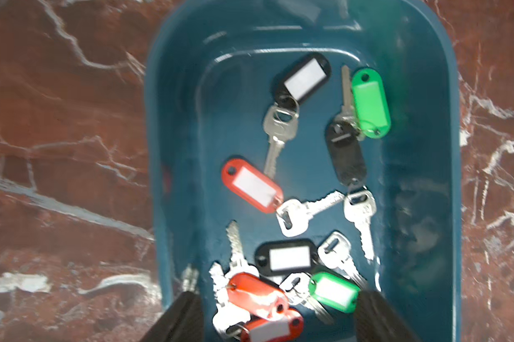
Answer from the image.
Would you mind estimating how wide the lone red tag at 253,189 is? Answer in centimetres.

2 cm

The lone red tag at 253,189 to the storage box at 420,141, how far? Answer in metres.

0.12 m

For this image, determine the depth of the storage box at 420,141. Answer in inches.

7 in

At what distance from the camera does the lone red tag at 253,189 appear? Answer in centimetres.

20 cm

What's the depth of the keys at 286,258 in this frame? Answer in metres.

0.21 m

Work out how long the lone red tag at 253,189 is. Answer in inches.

2 in

